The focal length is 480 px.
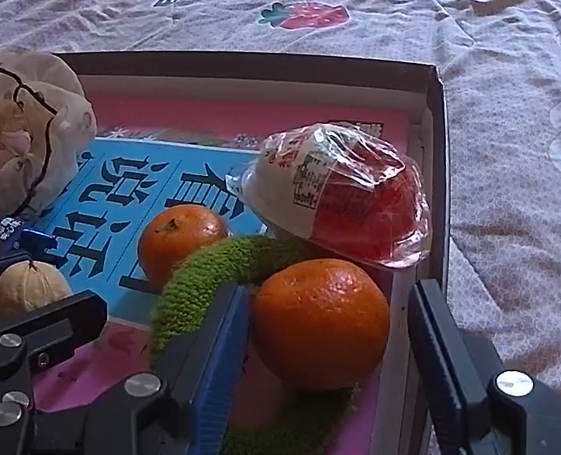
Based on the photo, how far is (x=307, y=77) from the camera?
0.27 m

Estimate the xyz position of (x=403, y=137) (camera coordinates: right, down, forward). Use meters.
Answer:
(0.065, -0.047, 0.243)

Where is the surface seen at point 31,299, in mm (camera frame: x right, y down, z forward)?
(-91, 28, 156)

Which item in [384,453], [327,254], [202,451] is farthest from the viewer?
[327,254]

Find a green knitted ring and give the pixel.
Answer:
(212, 263)

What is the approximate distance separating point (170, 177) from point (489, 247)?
0.519 ft

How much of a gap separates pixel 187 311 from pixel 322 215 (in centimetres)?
5.3

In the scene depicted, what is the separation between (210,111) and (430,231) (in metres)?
0.17

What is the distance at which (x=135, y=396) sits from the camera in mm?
76

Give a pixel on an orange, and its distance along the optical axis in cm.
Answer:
(320, 322), 11.0 cm

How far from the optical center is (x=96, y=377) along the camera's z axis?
0.532 ft

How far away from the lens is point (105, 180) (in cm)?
24.3

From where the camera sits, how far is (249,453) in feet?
0.40

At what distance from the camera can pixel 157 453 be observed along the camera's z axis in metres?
0.07

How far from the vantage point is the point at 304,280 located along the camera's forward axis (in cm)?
11.9

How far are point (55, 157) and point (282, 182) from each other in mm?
124

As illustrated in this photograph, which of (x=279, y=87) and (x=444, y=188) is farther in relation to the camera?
(x=279, y=87)

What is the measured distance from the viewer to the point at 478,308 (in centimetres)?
17.4
